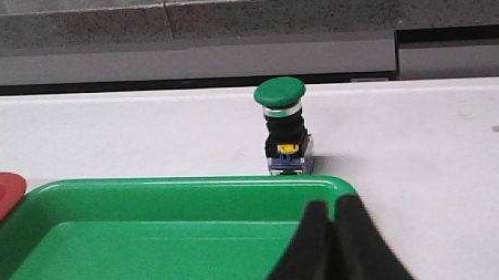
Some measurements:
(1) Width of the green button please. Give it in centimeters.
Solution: 3.7 cm.
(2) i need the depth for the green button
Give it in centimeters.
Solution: 39.6 cm.
